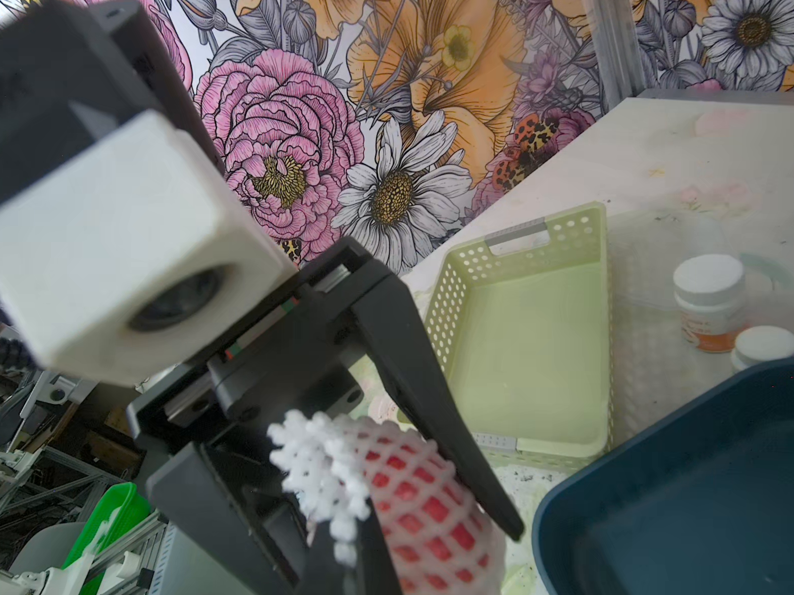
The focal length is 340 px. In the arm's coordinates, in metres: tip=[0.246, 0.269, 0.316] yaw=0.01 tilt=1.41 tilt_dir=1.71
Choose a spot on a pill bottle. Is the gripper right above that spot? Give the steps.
Pill bottle: at (709, 278)
Spot straight below the gripper: (351, 509)
Error right in the image ≈ 0.200 m
Error up in the image ≈ 0.199 m
Image right, in the arm's axes = (cos(yaw), sin(yaw)) = (cos(0.01), sin(0.01)) = (1.000, 0.010)
Image up, in the arm's axes = (-sin(yaw), cos(yaw)) = (-0.010, 1.000)
Move = error right × image right + error up × image up = 0.200 × (1.000, 0.010) + 0.199 × (-0.010, 1.000) = (0.198, 0.201) m
Goal = tip + move = (0.246, 0.269) + (0.198, 0.201) = (0.444, 0.470) m
Length of the move = √(0.198² + 0.201²) = 0.282 m
Lined up (within 0.02 m)? 0.282 ≥ 0.02, so no
